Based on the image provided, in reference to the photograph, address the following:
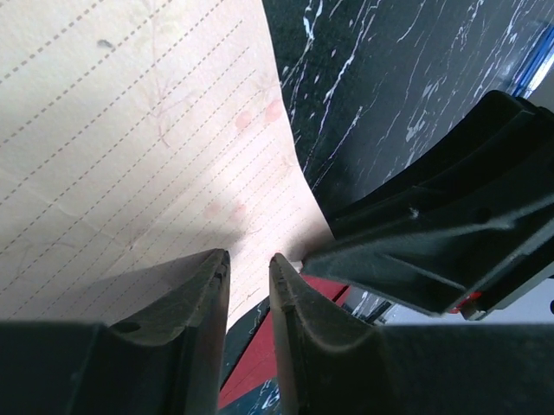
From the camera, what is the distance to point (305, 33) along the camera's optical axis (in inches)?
4.55

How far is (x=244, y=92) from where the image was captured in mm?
107

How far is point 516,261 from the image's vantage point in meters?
0.177

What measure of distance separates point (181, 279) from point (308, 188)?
2.86 inches

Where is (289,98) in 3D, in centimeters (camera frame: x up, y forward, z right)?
(3.7, 12.8, 0.4)

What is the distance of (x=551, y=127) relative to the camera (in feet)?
0.546

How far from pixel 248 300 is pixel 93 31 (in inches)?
5.94

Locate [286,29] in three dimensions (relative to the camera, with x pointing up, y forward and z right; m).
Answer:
(0.051, 0.108, 0.002)

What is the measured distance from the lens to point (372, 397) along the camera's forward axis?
40 mm

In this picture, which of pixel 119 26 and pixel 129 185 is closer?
pixel 119 26

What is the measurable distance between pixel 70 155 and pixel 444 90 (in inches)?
9.48

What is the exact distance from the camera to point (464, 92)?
29.3cm

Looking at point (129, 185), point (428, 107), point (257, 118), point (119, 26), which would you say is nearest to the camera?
point (119, 26)

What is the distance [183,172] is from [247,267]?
0.076 meters

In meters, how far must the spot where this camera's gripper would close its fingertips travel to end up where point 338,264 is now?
0.052

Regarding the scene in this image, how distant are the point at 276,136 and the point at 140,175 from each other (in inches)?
2.08

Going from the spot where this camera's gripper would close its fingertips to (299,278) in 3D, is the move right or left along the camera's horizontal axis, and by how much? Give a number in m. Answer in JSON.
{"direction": "right", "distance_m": 0.019}

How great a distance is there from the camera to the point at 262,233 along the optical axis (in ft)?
0.540

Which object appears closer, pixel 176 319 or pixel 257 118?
pixel 176 319

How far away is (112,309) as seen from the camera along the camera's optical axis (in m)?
0.117

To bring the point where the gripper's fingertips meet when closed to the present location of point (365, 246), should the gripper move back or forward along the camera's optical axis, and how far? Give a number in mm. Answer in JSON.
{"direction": "forward", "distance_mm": 24}

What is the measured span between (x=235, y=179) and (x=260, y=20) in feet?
0.164

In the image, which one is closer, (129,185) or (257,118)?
(129,185)

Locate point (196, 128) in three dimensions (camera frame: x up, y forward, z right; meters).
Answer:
(0.021, 0.100, -0.022)

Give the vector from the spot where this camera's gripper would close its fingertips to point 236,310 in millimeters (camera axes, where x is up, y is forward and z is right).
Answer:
(-34, 42, -9)

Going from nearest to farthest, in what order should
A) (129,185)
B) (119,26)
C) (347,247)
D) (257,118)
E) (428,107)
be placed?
(119,26) → (129,185) → (257,118) → (347,247) → (428,107)

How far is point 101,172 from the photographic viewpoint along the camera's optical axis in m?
0.086
